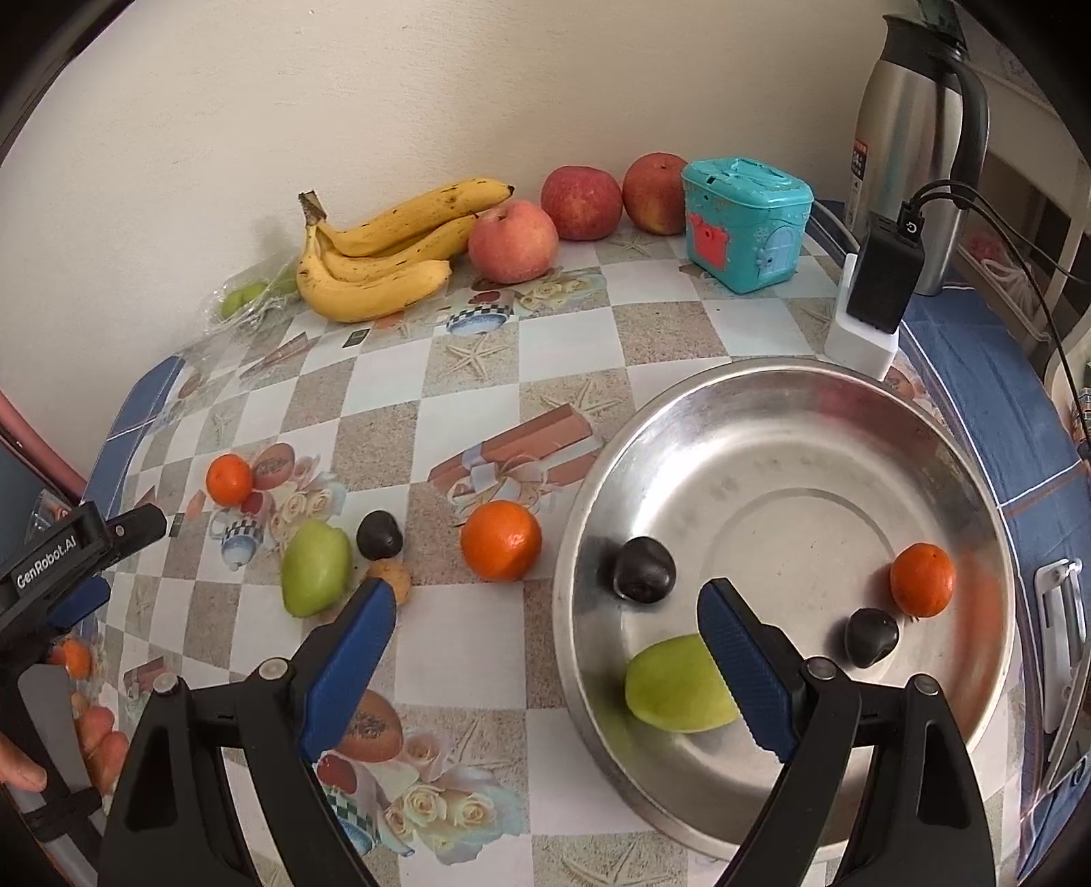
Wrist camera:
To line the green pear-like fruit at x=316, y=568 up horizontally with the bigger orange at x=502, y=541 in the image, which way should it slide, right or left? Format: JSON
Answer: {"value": "right"}
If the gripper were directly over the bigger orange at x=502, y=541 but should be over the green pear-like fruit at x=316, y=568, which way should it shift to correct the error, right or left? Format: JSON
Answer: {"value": "left"}
